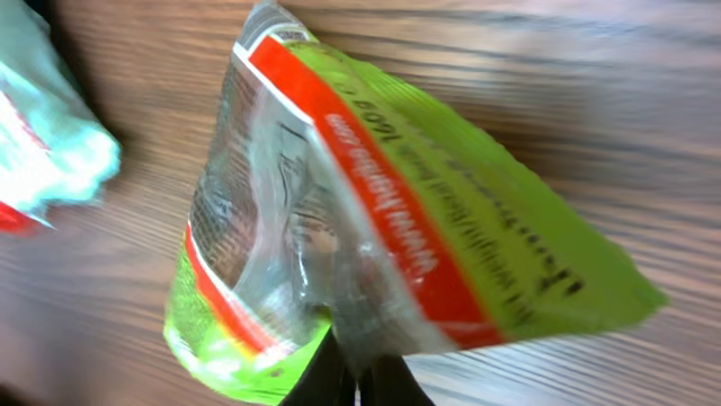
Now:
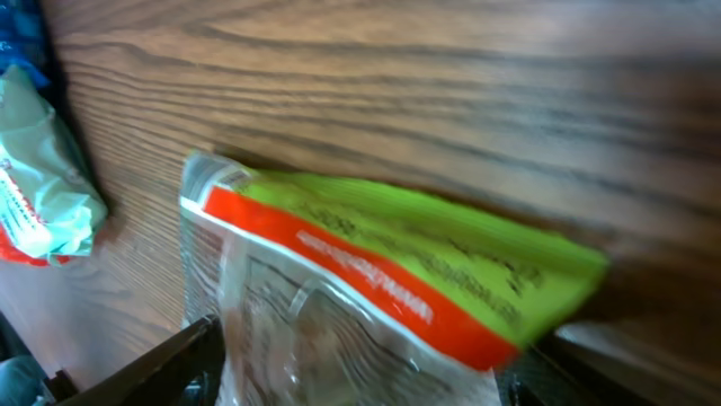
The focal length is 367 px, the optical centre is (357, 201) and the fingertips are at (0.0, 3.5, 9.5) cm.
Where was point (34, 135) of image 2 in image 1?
[24, 41]
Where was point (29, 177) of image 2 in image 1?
[23, 91]
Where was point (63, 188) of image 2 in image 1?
[64, 111]
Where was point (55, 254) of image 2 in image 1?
[49, 201]
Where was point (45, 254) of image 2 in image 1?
[34, 203]
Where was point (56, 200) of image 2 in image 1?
[59, 123]
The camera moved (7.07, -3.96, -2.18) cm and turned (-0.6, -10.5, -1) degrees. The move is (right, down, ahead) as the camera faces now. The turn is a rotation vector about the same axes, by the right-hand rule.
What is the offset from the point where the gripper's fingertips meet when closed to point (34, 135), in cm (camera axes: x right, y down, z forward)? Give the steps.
Match in image 1: (24, 41)
Lens distortion: small
Corrected for the turn = (24, 41) rotated by (0.6, 10.5, 1) degrees = (131, 53)
Shift in x = 131 − 34 = 97 px
Pixels from centre = 131 − 357 = -226 px
Depth = (focal length × move right − pixels from centre × move ahead) / shift = (367 × 7.07 − (-226) × (-2.18)) / 97 = (2594.69 − 492.68) / 97 = 2102.01 / 97 = 21.7 cm
Right of the camera ≈ -19.4 cm
Down from the camera ≈ -3.9 cm
Offset = (right, down, depth) − fingertips = (-19.4, -3.9, 21.7) − (0.0, 3.5, 9.5) = (-19.4, -7.4, 12.2) cm
Is that point where the fingertips would close? no
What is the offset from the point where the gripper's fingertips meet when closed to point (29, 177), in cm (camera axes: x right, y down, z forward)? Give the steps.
Match in image 1: (23, 91)
Lens distortion: small
Corrected for the turn = (23, 91) rotated by (0.6, 10.5, 1) degrees = (130, 97)
Shift in x = 130 − 29 = 101 px
Pixels from centre = 130 − 357 = -227 px
Depth = (focal length × move right − pixels from centre × move ahead) / shift = (367 × 7.07 − (-227) × (-2.18)) / 101 = (2594.69 − 494.86) / 101 = 2099.83 / 101 = 20.8 cm
Right of the camera ≈ -18.8 cm
Down from the camera ≈ -1.4 cm
Offset = (right, down, depth) − fingertips = (-18.8, -1.4, 20.8) − (0.0, 3.5, 9.5) = (-18.8, -4.9, 11.3) cm
Is that point where the fingertips would close? no
